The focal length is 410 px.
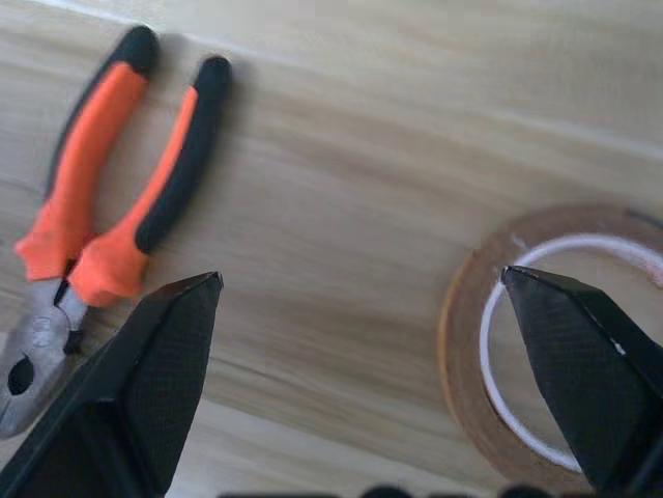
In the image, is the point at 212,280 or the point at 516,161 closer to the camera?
the point at 212,280

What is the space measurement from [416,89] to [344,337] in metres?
0.11

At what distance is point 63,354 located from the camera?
0.466ft

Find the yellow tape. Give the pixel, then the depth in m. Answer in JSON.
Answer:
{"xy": [463, 353], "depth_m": 0.152}

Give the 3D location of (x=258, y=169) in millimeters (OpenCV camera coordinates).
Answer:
(-27, -32, 164)

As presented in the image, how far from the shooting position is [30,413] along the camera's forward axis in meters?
0.14

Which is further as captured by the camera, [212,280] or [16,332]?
[16,332]

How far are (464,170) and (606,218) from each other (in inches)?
2.22

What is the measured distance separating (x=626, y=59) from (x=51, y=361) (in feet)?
0.83

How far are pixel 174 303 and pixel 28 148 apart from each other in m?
0.14

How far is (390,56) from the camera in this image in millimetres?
172

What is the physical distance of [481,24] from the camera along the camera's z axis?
6.83 inches

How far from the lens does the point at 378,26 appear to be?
174 millimetres

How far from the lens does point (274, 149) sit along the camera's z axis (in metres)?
0.17

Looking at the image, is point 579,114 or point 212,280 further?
point 579,114

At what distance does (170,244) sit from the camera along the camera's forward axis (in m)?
0.16

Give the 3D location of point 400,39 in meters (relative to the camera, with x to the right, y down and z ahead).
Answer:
(0.031, -0.089, 0.173)

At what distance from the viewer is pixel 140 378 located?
0.06 metres
